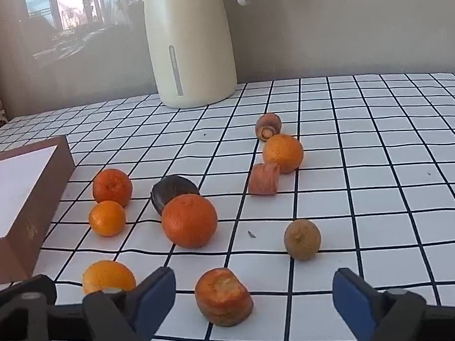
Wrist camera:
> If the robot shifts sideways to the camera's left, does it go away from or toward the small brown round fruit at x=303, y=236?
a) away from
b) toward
a)
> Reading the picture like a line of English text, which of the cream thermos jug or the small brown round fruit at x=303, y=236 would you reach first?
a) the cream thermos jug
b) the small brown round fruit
a)
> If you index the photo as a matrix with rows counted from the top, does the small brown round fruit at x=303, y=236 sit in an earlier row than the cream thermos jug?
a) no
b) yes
a)
